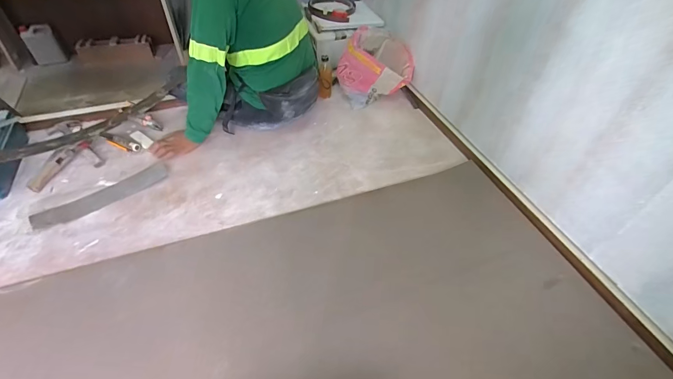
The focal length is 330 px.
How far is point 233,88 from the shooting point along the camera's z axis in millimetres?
1210

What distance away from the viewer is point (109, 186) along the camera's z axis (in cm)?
107.9

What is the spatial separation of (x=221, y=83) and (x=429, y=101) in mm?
844

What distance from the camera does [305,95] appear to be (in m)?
1.19

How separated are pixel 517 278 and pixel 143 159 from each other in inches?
48.15

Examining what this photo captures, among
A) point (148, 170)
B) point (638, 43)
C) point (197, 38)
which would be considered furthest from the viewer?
point (148, 170)

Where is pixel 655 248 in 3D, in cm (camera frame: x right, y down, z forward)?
(71.6, 13.1, 74.9)

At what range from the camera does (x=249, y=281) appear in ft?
3.03

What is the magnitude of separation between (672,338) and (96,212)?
1.53 metres

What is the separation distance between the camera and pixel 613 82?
73.7 centimetres

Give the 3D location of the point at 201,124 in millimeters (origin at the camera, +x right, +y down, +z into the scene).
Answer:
(-471, -225, 1165)

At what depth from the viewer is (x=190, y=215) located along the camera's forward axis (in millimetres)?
1027

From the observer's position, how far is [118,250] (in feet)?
3.05

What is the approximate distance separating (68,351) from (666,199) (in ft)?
4.43

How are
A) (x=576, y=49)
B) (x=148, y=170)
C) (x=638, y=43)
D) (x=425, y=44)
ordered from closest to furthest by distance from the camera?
(x=638, y=43), (x=576, y=49), (x=148, y=170), (x=425, y=44)

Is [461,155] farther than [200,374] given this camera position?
Yes

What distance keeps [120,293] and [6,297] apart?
24.3 centimetres

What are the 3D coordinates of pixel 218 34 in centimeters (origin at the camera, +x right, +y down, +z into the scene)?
(-34.2, -44.8, 96.9)

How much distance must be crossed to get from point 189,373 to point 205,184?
57.2 cm

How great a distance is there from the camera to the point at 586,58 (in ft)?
2.55

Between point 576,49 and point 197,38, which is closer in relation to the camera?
point 576,49

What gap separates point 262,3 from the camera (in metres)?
1.00

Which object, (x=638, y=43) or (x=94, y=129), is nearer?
(x=638, y=43)
